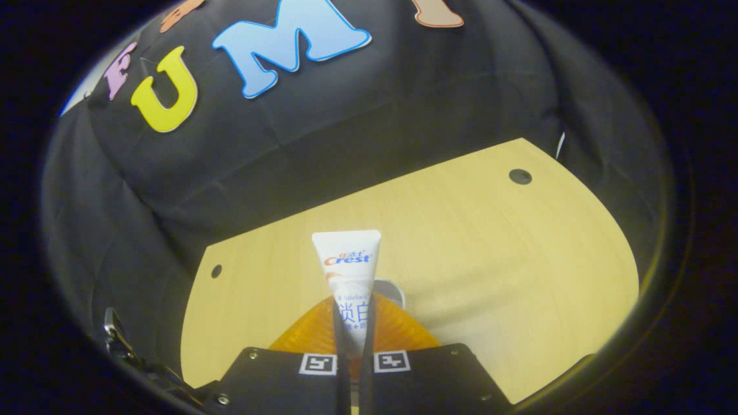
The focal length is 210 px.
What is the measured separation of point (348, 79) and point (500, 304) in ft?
1.917

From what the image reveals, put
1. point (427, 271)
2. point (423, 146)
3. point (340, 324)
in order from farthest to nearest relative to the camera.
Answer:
point (423, 146), point (427, 271), point (340, 324)

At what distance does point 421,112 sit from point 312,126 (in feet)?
0.930

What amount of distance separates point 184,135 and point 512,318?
0.891 meters

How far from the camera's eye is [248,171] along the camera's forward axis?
53.6cm

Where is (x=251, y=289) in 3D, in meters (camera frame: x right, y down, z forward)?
(-0.276, 0.222, 0.404)

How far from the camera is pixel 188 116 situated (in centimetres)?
37.1

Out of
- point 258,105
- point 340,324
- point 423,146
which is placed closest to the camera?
point 340,324

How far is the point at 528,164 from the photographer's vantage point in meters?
0.416

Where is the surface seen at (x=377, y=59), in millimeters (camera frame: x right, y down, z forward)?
(29, -391, 374)

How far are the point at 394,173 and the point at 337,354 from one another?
1.884 ft

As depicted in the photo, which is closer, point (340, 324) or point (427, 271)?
point (340, 324)

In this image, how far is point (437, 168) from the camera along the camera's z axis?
0.526 m

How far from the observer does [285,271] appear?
0.421 meters

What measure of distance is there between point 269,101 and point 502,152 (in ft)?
2.090

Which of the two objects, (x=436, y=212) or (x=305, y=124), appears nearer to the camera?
(x=436, y=212)

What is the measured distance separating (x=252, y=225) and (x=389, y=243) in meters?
0.540

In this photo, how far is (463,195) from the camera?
427mm

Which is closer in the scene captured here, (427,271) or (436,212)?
(427,271)

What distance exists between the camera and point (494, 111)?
48.5 centimetres

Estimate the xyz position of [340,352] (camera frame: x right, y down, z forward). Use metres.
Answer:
(-0.011, 0.076, 0.074)

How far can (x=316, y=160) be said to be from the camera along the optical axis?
55.4 cm

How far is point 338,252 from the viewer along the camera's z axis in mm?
136
